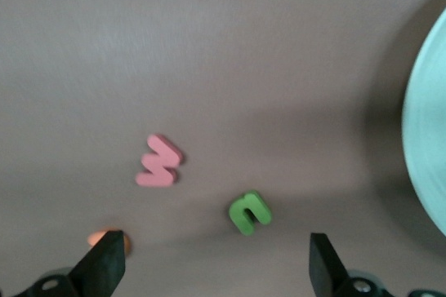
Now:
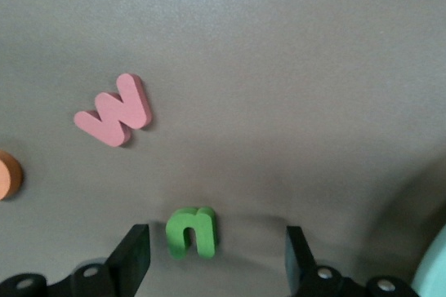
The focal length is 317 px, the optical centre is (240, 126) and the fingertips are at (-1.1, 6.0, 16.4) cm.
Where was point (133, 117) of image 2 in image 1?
[170, 160]
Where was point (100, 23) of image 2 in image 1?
[118, 115]
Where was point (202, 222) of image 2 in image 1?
[251, 202]
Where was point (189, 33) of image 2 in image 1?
[173, 88]
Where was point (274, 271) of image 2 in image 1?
[321, 218]
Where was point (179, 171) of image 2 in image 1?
[218, 177]
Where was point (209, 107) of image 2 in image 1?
[212, 126]
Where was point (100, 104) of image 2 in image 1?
[146, 163]
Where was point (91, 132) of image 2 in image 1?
[150, 184]
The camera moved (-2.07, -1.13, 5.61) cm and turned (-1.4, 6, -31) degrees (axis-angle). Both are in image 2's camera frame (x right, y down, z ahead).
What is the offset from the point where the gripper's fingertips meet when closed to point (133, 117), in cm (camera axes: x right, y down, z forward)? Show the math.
Match in image 1: (170, 160)
Lens distortion: small
With the camera's turn undone = (170, 160) rotated by (1.4, -6, 31) degrees = (130, 102)
Parallax in y = 102 − 117 = -15 px
Pixels from centre = 102 − 126 = -24 px
Depth = (focal length × move down − pixels from centre × move ahead) ÷ parallax = (317 × (-1.13) − (-24) × 5.61) ÷ (-15) = (-358.21 − (-134.64)) ÷ (-15) = -223.57 ÷ (-15) = 14.9 cm
Right of the camera = (x − centre x) × depth ÷ focal length = (133 − 240) × 14.9 ÷ 317 = -5.0 cm
Down from the camera = (y − centre y) × depth ÷ focal length = (117 − 126) × 14.9 ÷ 317 = -0.4 cm
From the fingertips = (right, down, depth) − fingertips = (-5.0, -0.4, 14.9) − (-1.1, 6.0, 16.4) = (-3.9, -6.4, -1.5) cm
Would closing now pinch that exact spot? no
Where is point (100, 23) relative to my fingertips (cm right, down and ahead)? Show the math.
Match in image 1: (118, 115)
Lens distortion: small, but the shift is too small to rely on once the turn is undone
Estimated depth ≈ 14.8 cm
Right of the camera = (x − centre x) × depth ÷ focal length = (100 − 240) × 14.8 ÷ 317 = -6.5 cm
Down from the camera = (y − centre y) × depth ÷ focal length = (23 − 126) × 14.8 ÷ 317 = -4.8 cm
From the fingertips = (right, down, depth) − fingertips = (-6.5, -4.8, 14.8) − (-1.1, 6.0, 16.4) = (-5.4, -10.8, -1.6) cm
Would closing now pinch that exact spot? no
